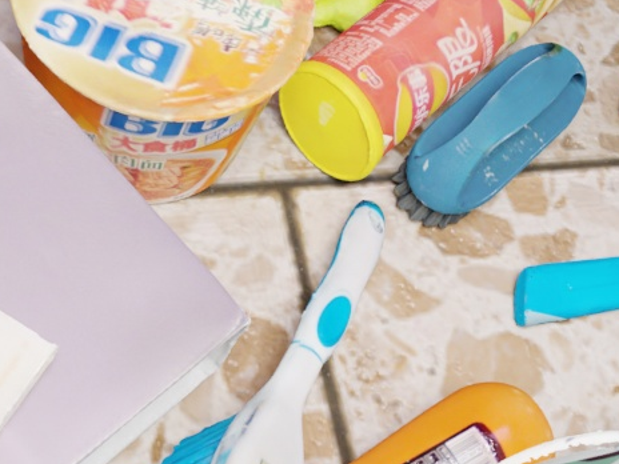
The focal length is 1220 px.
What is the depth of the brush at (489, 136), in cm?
69.7
